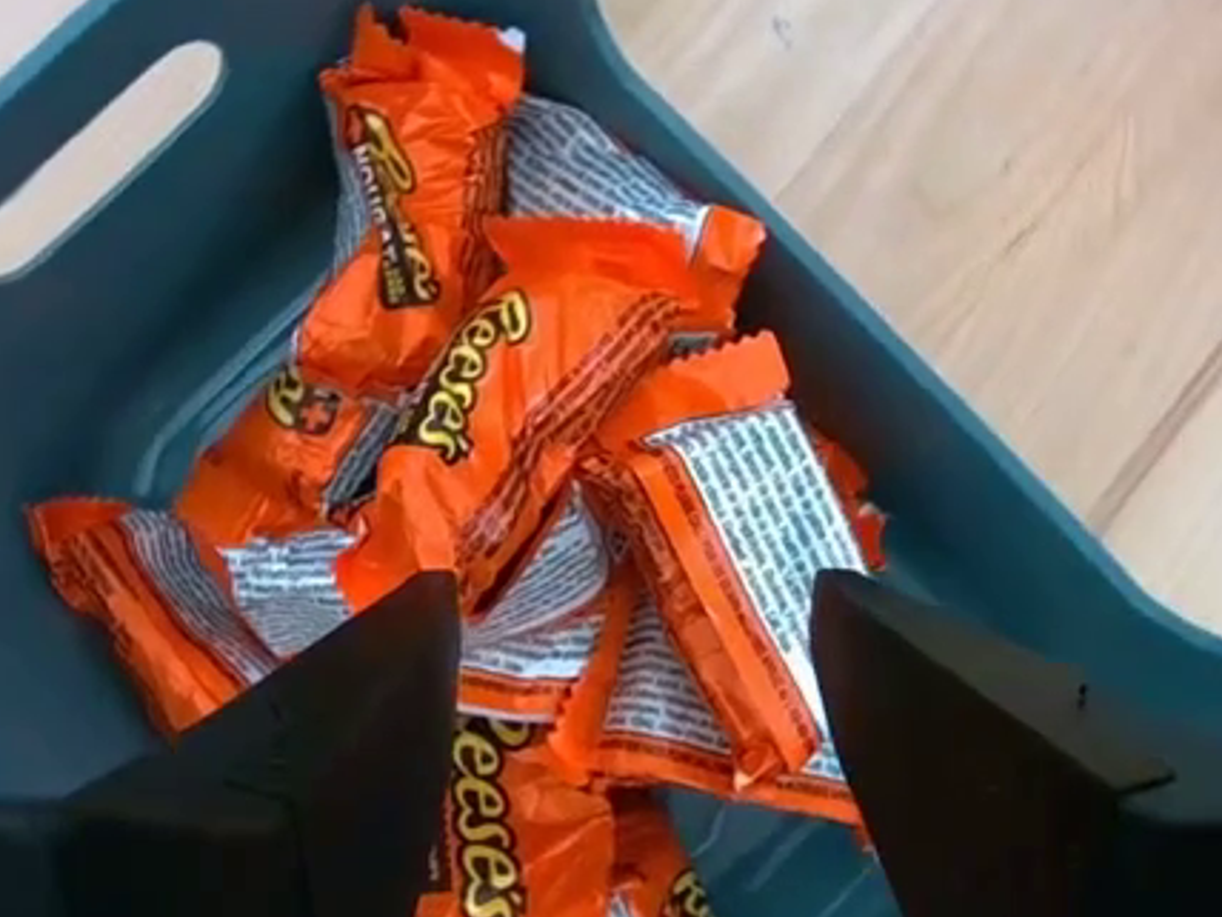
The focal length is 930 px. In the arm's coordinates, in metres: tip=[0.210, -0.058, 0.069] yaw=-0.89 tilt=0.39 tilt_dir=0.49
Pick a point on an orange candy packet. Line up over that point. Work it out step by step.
Orange candy packet: pixel (703, 469)
Where the gripper would land: (594, 580)
Offset right in the picture ≈ 0.013 m
Offset up in the picture ≈ 0.018 m
Picture right, in the arm's axes = (cos(yaw), sin(yaw)) = (cos(-0.89), sin(-0.89)) = (0.629, -0.777)
Picture up, in the arm's axes = (-sin(yaw), cos(yaw)) = (0.777, 0.629)
Move = offset right × picture right + offset up × picture up = 0.013 × (0.629, -0.777) + 0.018 × (0.777, 0.629) = (0.022, 0.001) m
Target = tip + move = (0.210, -0.058) + (0.022, 0.001) = (0.232, -0.057) m
Distance to move = √(0.022² + 0.001²) = 0.022 m
Lined up already (within 0.02 m)? 0.022 ≥ 0.02, so no
